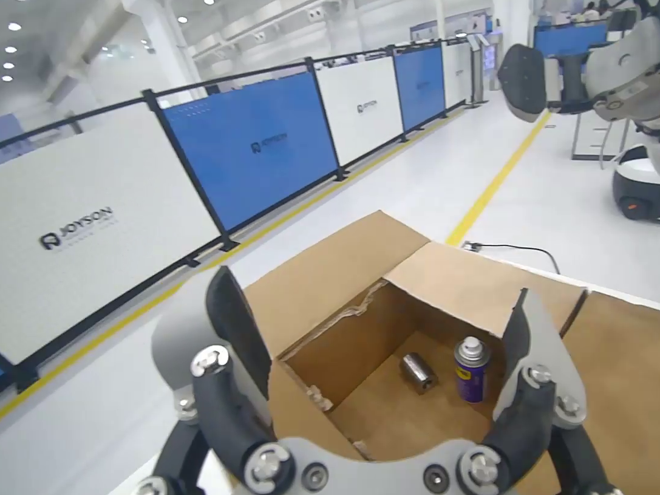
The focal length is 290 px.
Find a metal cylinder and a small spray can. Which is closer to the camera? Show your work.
Metal cylinder: at (418, 373), depth ≈ 43.3 cm
Small spray can: at (472, 373), depth ≈ 35.9 cm
Compare the depths: 35.9 < 43.3
Answer: small spray can
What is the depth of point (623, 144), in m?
2.19
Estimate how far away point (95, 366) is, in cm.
151.8
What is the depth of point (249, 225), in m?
2.52
